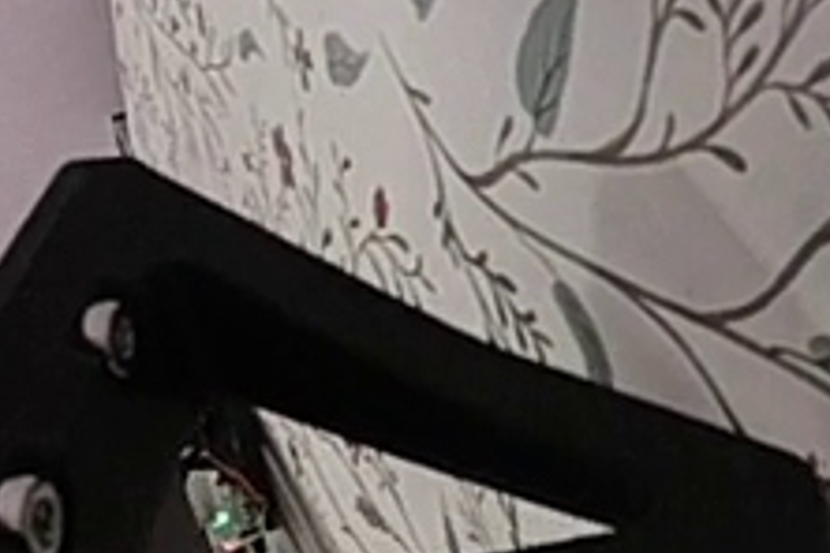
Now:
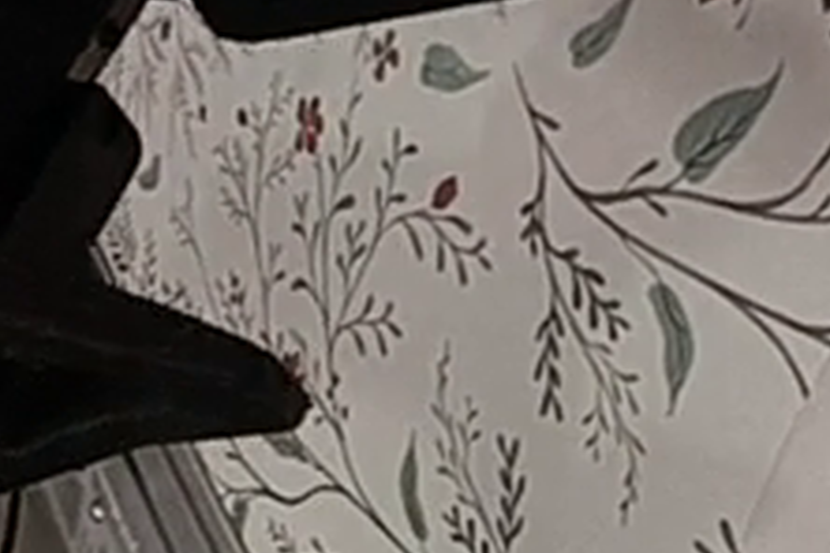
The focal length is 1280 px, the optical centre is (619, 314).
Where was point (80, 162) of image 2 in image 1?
moved
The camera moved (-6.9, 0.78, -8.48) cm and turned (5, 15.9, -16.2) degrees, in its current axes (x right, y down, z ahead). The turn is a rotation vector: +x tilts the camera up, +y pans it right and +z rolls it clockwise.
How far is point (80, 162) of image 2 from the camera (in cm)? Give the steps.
In image 1: it moved, so can't triangulate
Depth by eye ≈ 20.3 cm
